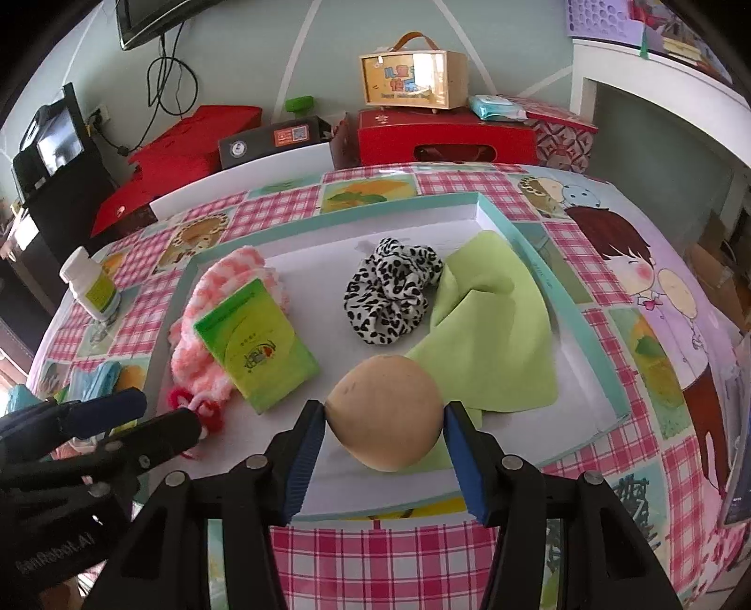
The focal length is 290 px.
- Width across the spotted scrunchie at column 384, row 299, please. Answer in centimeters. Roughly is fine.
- 5 cm.
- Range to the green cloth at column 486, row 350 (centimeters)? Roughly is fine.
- 16 cm.
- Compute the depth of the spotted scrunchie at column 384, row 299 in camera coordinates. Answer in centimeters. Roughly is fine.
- 18 cm.
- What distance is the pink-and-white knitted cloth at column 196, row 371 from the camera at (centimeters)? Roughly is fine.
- 17 cm.
